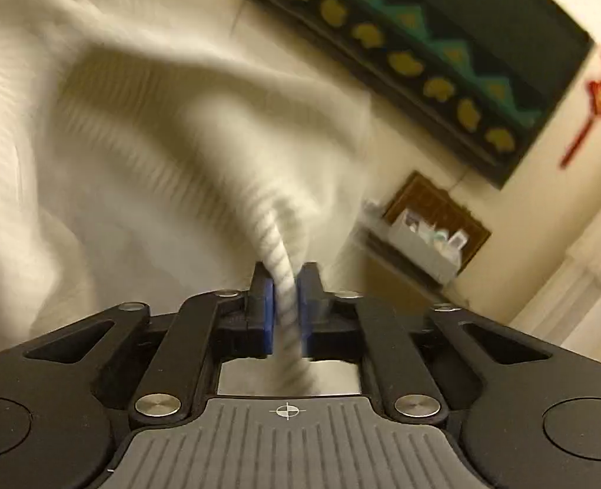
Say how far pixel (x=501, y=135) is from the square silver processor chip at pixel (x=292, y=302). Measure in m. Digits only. not in the image
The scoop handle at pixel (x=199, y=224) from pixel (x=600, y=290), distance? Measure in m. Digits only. not in the image
Where in the image do you see a dark wall hanging, and how far from the camera (in m)? (x=412, y=19), 1.5 meters
Please report the distance between the lens and pixel (x=463, y=177). Measure in m. Digits only. 1.7
In this picture, how far from the camera is pixel (x=493, y=191)? Measure in m. Digits only. 1.7
